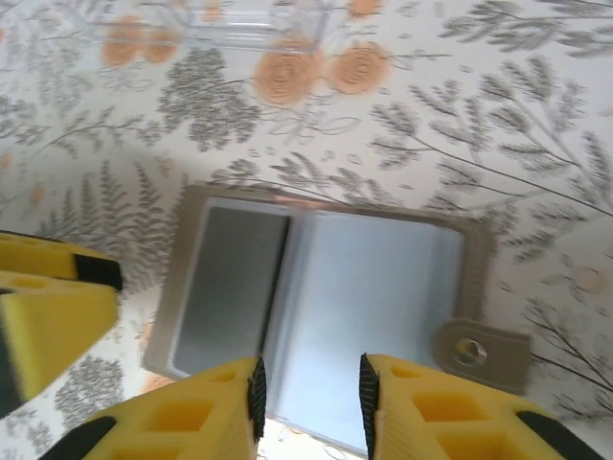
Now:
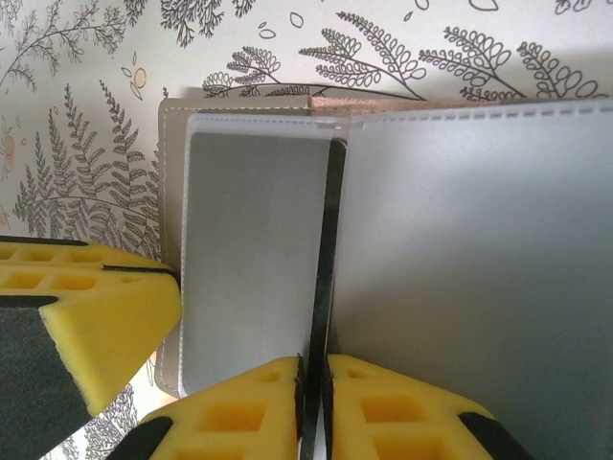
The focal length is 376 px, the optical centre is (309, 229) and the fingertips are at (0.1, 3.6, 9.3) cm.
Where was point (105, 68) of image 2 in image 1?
[142, 154]
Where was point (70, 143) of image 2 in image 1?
[100, 197]
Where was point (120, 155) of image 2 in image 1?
[143, 209]
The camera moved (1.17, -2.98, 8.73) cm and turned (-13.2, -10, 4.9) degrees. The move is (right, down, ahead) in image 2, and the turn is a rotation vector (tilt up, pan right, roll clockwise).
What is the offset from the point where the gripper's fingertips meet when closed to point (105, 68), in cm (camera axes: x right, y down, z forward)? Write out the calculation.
Same point in image 1: (142, 154)
Lens distortion: small
Corrected for the turn = (142, 154) rotated by (13.2, 10, -4.9) degrees = (198, 78)
Shift in x = 198 - 105 = 93 px
Pixels from centre = 198 - 309 = -111 px
Depth = (focal length * move right - pixels from centre * move ahead) / shift = (376 * 1.17 - (-111) * 8.73) / 93 = (439.92 - (-969.03)) / 93 = 1408.95 / 93 = 15.2 cm
Right of the camera ~ -8.4 cm
Down from the camera ~ -6.6 cm
Offset = (right, down, depth) - fingertips = (-8.4, -6.6, 15.2) - (0.1, 3.6, 9.3) = (-8.5, -10.2, 5.9) cm
Between the fingers? no
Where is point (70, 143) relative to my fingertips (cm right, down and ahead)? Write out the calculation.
Same point in image 1: (100, 197)
Lens distortion: small
Corrected for the turn = (100, 197) rotated by (13.2, 10, -4.9) degrees = (167, 127)
Shift in x = 167 - 70 = 97 px
Pixels from centre = 167 - 309 = -142 px
Depth = (focal length * move right - pixels from centre * move ahead) / shift = (376 * 1.17 - (-142) * 8.73) / 97 = (439.92 - (-1239.66)) / 97 = 1679.58 / 97 = 17.3 cm
Right of the camera ~ -11.2 cm
Down from the camera ~ -4.0 cm
Offset = (right, down, depth) - fingertips = (-11.2, -4.0, 17.3) - (0.1, 3.6, 9.3) = (-11.3, -7.6, 8.0) cm
Between the fingers? no
